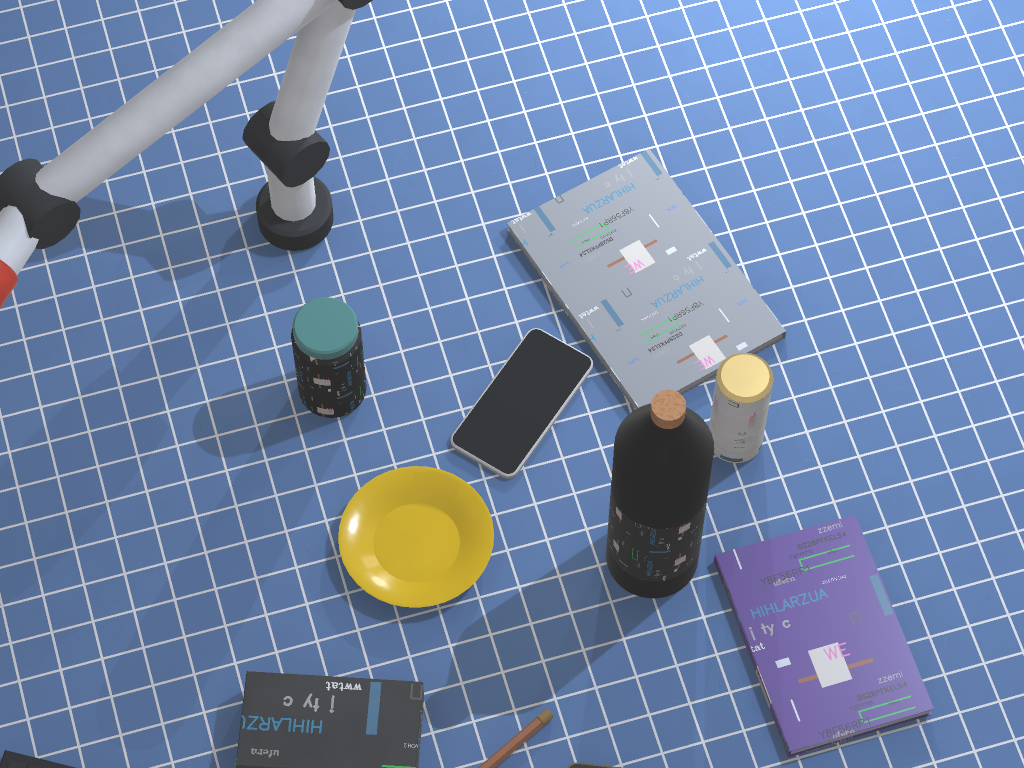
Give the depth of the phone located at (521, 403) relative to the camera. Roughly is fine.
2.8 metres
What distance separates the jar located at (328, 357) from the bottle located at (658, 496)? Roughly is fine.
0.4 metres
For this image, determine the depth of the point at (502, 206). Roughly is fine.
2.9 metres
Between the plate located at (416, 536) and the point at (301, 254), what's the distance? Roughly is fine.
0.3 metres
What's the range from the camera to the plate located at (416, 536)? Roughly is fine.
2.7 metres
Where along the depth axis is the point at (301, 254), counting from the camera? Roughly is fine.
2.8 metres
